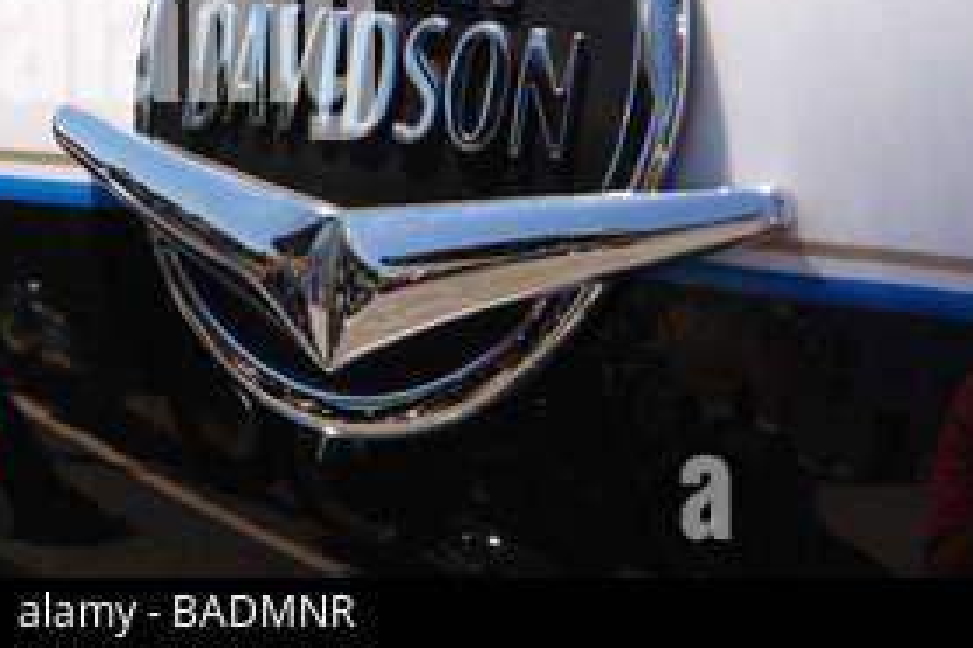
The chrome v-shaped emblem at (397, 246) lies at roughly 19.7 in from the camera.
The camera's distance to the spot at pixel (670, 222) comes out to 18.6 in.
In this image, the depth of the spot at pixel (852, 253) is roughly 18.3 in.
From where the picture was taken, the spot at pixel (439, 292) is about 19.6 in away.
